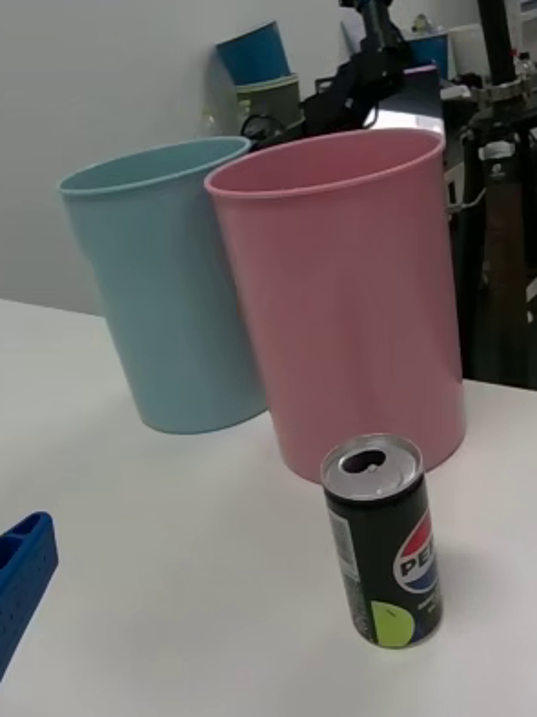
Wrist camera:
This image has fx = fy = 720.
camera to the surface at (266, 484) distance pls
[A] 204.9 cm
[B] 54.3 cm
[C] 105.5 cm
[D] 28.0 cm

B

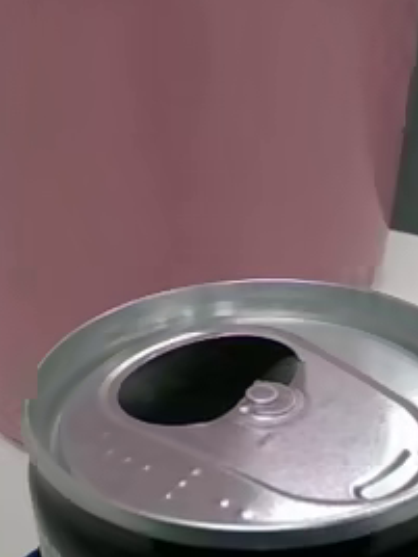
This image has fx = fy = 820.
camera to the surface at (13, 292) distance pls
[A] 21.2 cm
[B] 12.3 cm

A

